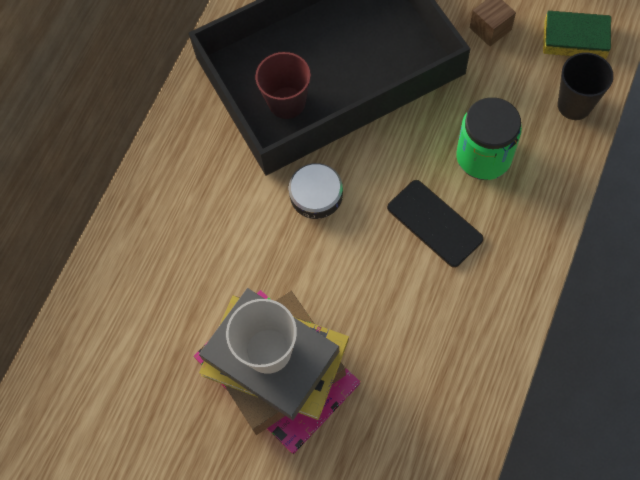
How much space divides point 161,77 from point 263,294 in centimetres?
88.6

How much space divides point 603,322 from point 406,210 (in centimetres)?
83.2

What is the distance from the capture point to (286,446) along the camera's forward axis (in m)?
1.296

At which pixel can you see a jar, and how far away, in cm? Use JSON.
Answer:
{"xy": [488, 138], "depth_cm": 135.0}

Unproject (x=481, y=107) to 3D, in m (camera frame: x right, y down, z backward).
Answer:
(0.243, -0.199, -1.370)

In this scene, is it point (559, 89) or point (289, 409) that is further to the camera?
point (559, 89)

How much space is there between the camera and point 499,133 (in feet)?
4.436

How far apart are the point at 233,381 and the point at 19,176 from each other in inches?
25.73

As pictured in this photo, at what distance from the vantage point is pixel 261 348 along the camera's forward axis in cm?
124.7

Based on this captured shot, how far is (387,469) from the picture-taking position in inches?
50.90

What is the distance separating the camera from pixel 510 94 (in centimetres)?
151.0

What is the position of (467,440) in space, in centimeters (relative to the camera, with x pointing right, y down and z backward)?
(21.1, 28.7, -130.3)

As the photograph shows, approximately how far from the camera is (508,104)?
136.9cm

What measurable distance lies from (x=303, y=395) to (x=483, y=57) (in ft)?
2.215

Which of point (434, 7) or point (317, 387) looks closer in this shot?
point (317, 387)

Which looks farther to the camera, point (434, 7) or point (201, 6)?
point (201, 6)

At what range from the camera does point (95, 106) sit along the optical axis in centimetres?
183.5

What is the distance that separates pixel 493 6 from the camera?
1516mm
